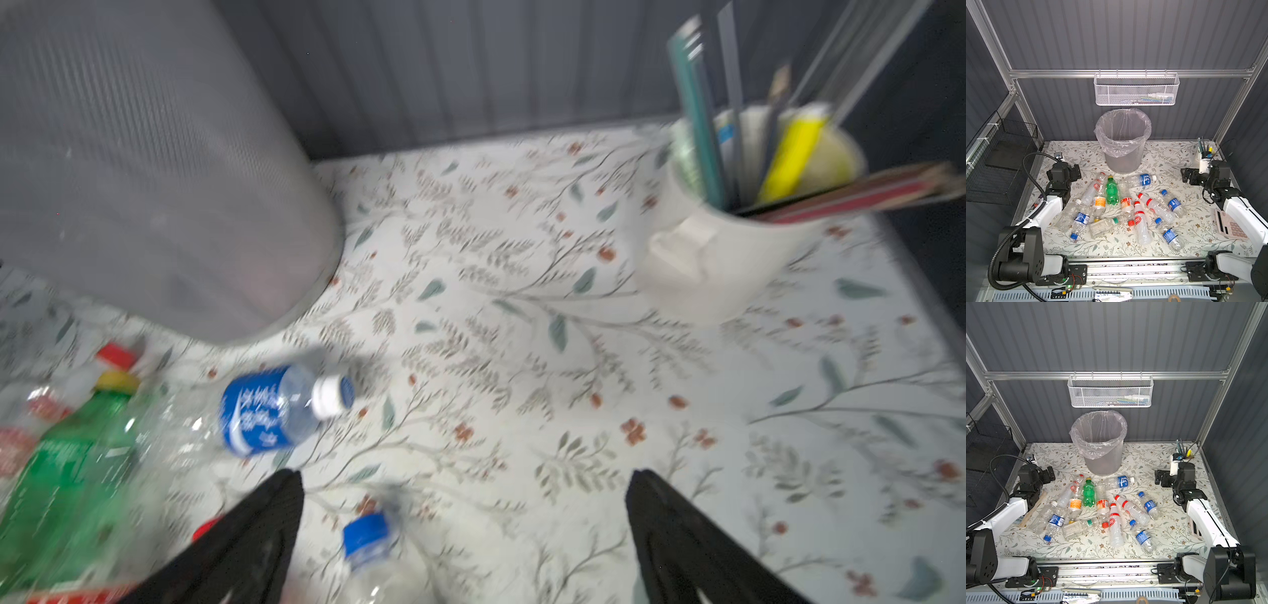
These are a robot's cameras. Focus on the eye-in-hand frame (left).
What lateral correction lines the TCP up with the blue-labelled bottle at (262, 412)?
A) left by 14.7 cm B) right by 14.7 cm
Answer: A)
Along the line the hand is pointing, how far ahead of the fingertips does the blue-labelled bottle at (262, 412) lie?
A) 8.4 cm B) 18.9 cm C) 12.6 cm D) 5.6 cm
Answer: C)
